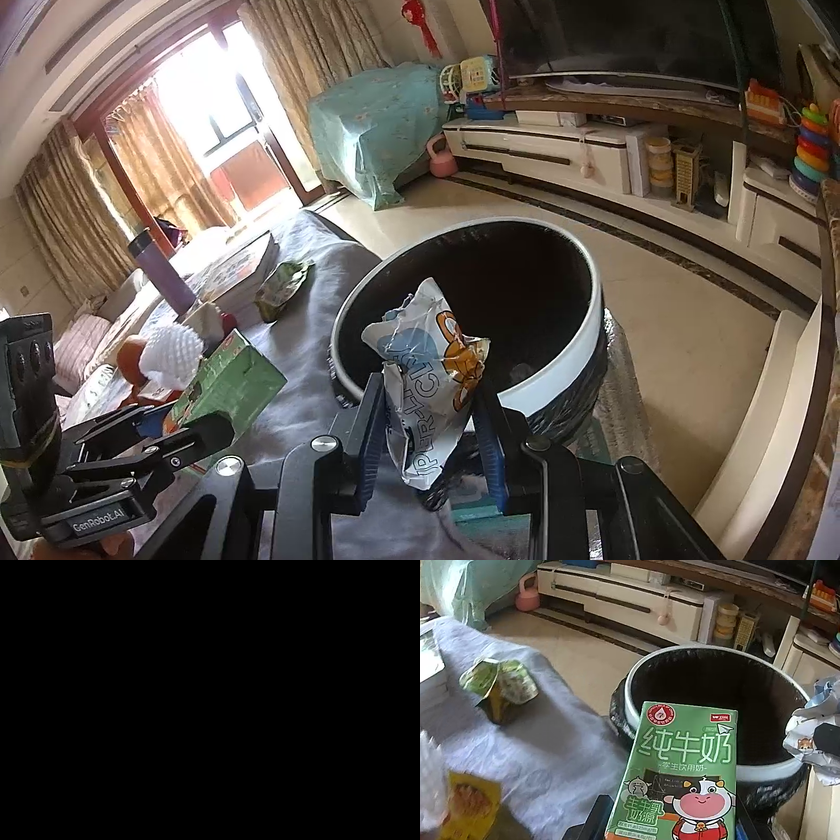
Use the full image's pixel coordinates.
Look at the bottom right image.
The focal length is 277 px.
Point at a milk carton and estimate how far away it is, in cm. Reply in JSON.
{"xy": [678, 791], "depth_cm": 10.2}
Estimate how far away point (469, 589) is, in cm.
106.0
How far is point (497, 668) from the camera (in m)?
0.251
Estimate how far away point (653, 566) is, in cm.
99.3
